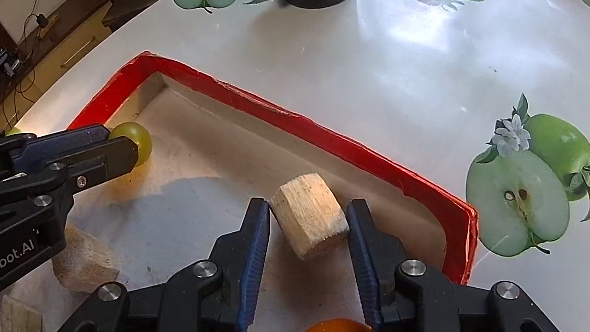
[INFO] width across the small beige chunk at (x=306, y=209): 2.3 cm
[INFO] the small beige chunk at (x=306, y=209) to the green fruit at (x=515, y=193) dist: 10.1 cm
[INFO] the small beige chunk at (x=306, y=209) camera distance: 11.1 cm
